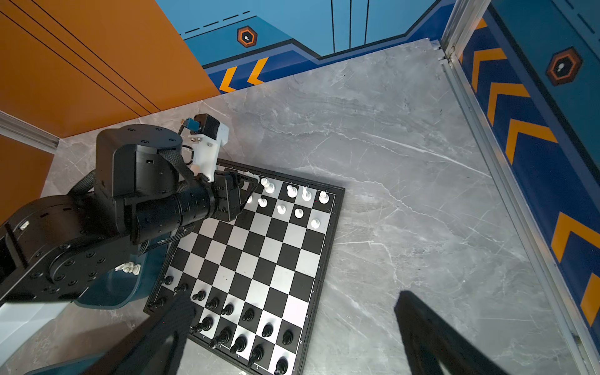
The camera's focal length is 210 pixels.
the glossy black pawn near (228, 310) left/right of gripper - left
end effector to the board near (257, 259) axial - 224 millimeters
distance from fingertips to the black plastic chessmen near (267, 331) - 300 millimeters
left or right from the fingertips to the board near (257, 259) - left
depth of the glossy black pawn near (228, 310) - 359 millimeters
hand-cam up/down offset from the tool axis to the glossy black pawn near (228, 310) - down 259 millimeters
